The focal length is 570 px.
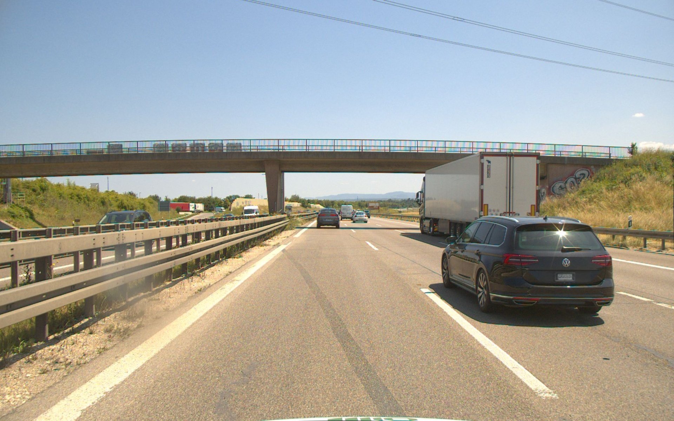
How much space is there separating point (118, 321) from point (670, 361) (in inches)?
271

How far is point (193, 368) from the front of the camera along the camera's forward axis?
5706 mm

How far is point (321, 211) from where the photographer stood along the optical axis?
159ft

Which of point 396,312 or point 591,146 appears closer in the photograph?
point 396,312

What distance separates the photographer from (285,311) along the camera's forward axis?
9.00 metres

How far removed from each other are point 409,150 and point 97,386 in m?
49.8

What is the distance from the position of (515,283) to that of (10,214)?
59206 mm

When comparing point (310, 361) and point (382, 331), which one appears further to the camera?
point (382, 331)

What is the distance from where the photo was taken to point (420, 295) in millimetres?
10556

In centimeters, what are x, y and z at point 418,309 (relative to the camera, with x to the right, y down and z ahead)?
(123, 157, 914)

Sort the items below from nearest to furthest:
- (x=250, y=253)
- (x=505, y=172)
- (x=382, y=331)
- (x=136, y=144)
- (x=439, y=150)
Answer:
(x=382, y=331) < (x=250, y=253) < (x=505, y=172) < (x=136, y=144) < (x=439, y=150)

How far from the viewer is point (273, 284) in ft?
39.7

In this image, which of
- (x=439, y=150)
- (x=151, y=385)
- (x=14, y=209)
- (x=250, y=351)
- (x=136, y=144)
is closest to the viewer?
(x=151, y=385)

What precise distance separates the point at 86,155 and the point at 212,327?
45.6 m

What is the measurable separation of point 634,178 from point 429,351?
135 feet

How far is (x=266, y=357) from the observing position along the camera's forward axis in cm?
611

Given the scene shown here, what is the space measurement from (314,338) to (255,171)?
43454 mm

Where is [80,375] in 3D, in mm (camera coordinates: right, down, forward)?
(-2506, 1534, 5428)

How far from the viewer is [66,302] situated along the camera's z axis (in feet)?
20.4

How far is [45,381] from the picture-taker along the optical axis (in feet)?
17.3

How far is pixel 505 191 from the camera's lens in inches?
914

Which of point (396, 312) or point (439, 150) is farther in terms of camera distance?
point (439, 150)

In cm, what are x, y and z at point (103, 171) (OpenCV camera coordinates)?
(-2074, -297, 4921)
